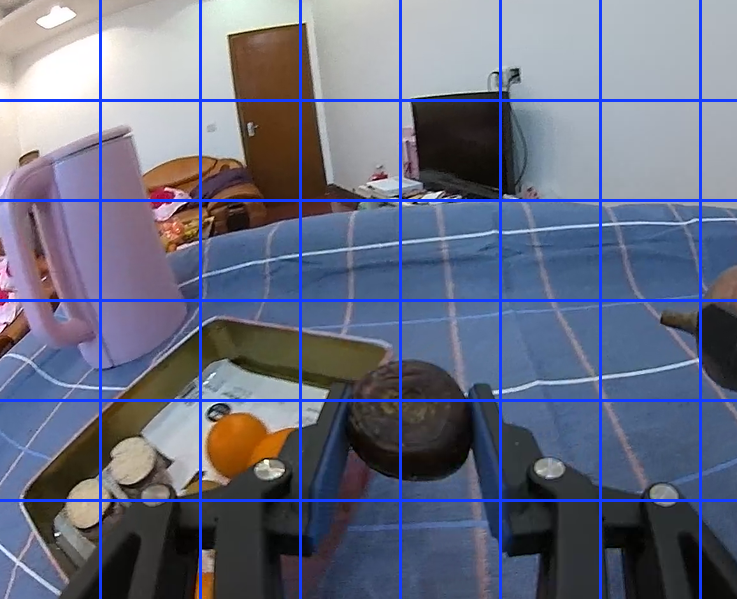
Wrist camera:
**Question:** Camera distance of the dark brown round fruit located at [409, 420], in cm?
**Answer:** roughly 10.0 cm

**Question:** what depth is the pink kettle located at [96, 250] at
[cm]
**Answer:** roughly 28.8 cm

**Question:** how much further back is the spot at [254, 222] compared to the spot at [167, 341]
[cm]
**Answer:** roughly 277.2 cm

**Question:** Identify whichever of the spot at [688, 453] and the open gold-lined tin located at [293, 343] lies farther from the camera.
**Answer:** the open gold-lined tin located at [293, 343]

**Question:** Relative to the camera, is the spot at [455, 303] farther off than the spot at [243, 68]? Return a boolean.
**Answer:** false

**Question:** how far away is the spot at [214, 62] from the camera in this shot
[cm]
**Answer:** roughly 334.6 cm

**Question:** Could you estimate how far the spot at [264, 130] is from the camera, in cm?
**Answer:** roughly 385.6 cm

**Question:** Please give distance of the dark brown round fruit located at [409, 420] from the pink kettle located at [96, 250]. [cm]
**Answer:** roughly 32.8 cm

